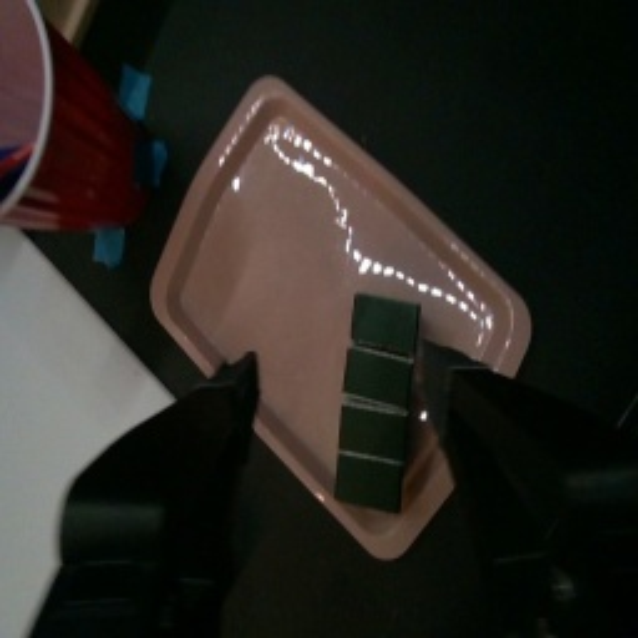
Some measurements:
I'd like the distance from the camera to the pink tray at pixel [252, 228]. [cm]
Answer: Roughly 27.1 cm.
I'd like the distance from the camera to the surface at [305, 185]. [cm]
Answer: Roughly 26.5 cm.
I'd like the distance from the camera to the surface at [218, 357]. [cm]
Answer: Roughly 27.0 cm.
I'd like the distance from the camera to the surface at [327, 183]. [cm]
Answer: Roughly 26.2 cm.
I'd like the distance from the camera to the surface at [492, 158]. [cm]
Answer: Roughly 24.5 cm.
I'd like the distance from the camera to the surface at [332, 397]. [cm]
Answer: Roughly 25.9 cm.
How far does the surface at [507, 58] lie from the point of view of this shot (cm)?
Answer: 24.5 cm from the camera.
